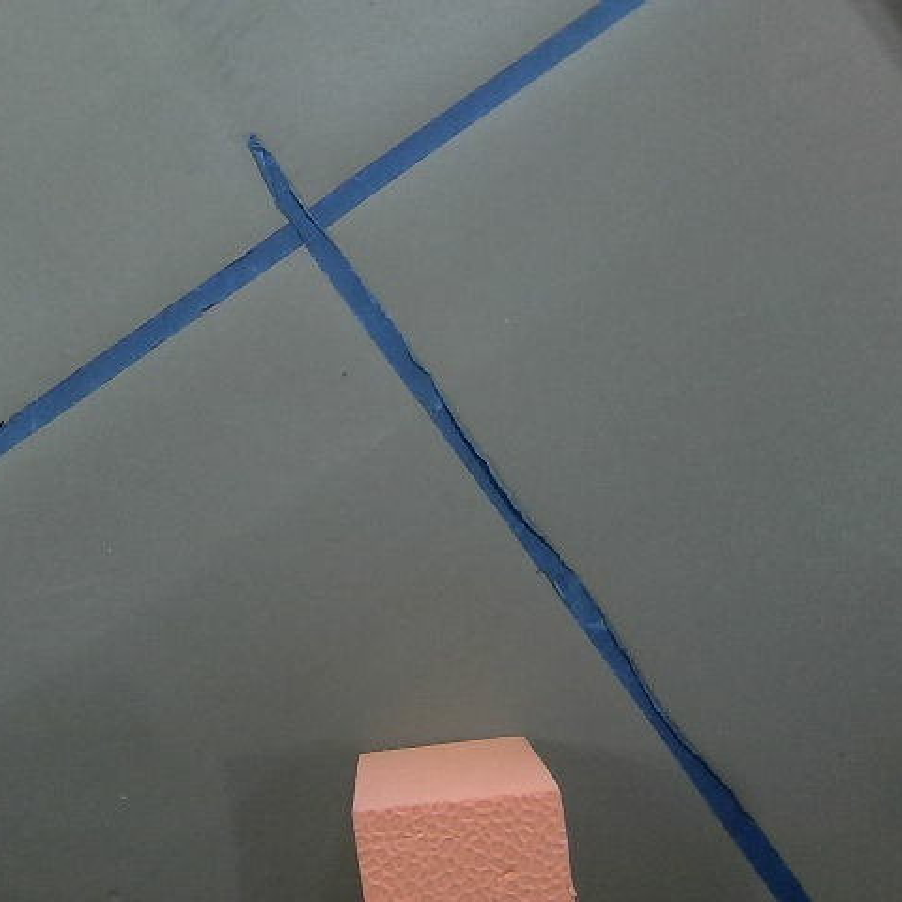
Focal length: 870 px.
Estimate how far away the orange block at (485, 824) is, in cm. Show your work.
True span ≈ 5.8 cm
Opposite edges: (357, 838), (563, 816)
Span in the image = sqrt((563 - 357)^2 + (838 - 816)^2) = 207 px
Distance = focal length * true span / span in the image = 870 * 5.8 / 207 = 24.4 cm
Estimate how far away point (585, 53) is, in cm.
32.5
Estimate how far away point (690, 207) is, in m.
0.319
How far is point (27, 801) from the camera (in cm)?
31.1
